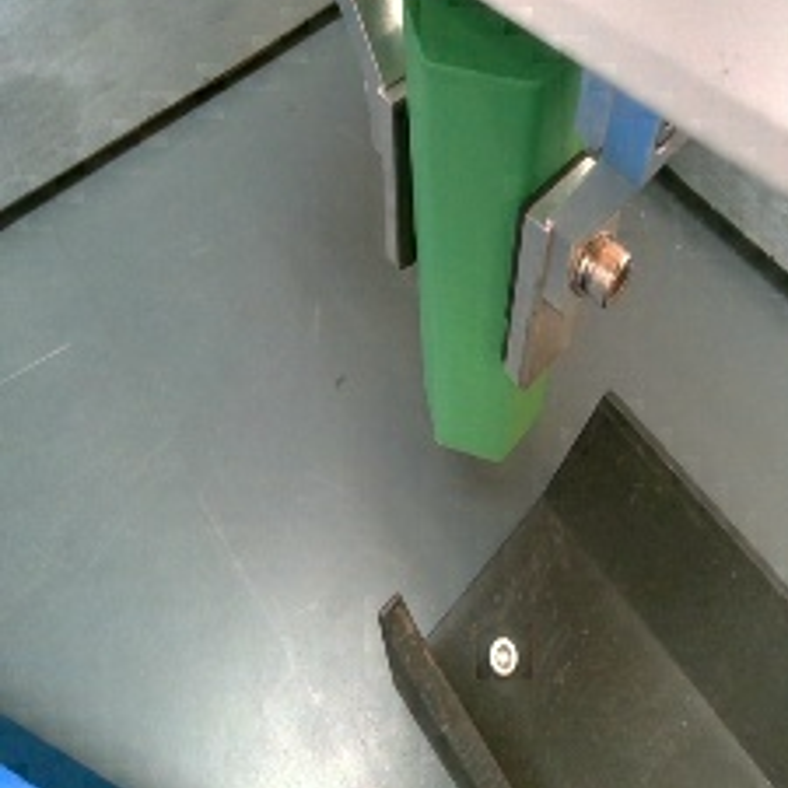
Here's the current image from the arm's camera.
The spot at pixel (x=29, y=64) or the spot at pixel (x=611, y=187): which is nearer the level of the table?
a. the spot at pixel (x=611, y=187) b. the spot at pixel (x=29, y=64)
b
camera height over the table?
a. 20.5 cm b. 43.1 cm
a
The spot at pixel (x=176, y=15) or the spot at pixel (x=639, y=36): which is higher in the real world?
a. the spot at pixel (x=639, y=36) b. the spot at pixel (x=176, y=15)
a
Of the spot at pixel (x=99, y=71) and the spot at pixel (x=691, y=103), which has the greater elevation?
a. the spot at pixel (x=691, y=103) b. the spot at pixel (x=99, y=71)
a
